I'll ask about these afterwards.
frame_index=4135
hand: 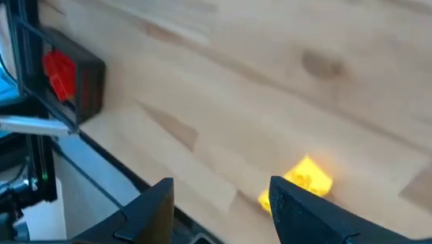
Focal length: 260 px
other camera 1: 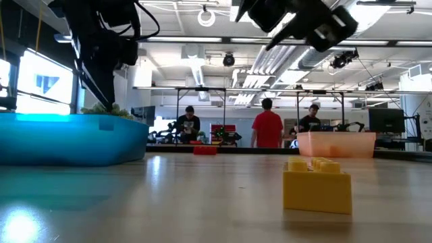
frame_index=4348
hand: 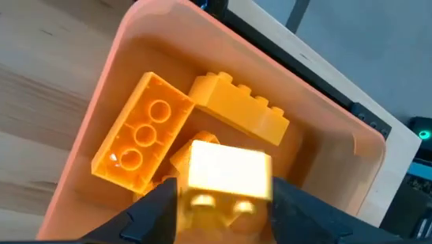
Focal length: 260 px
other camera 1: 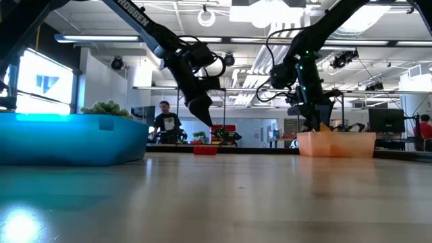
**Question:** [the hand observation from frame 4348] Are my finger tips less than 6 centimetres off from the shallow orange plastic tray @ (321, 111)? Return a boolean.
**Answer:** false

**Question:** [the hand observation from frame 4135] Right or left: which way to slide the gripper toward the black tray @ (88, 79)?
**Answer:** Left, no doubt.

